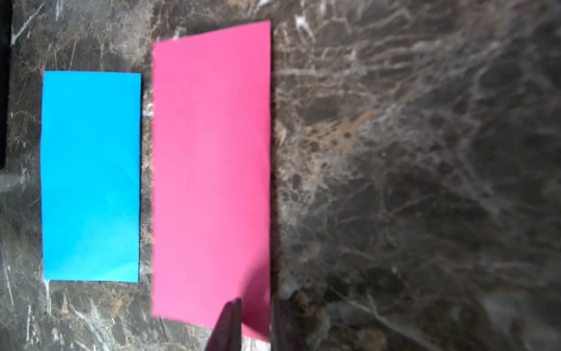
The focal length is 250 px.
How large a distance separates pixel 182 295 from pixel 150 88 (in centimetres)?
11.3

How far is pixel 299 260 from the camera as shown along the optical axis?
98 millimetres

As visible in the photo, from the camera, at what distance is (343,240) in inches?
3.55

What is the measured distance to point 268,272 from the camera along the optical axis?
0.330 feet

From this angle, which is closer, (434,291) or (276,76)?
(434,291)

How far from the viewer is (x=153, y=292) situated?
0.446ft

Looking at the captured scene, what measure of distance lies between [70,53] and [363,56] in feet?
0.777

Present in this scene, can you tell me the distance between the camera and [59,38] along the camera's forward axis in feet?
0.647

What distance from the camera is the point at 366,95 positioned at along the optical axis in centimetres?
8.6

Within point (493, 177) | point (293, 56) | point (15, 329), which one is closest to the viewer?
point (493, 177)

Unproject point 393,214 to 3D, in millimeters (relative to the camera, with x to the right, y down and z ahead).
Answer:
(36, 12, 83)

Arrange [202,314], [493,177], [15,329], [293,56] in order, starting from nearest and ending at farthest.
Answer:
[493,177]
[293,56]
[202,314]
[15,329]

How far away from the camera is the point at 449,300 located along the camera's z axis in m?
0.077

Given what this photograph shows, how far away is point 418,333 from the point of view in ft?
0.265

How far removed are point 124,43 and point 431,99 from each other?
0.581 ft

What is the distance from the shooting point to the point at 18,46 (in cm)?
24.8

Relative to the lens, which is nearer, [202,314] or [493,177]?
[493,177]

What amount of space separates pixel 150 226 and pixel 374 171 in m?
0.128

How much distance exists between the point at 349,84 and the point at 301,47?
2.4 cm

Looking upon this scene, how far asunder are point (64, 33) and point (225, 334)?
0.265 m

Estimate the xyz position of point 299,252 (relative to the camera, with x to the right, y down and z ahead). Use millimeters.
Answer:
(7, 28, 97)

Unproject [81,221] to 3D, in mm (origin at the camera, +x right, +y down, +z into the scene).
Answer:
(-124, 27, 140)
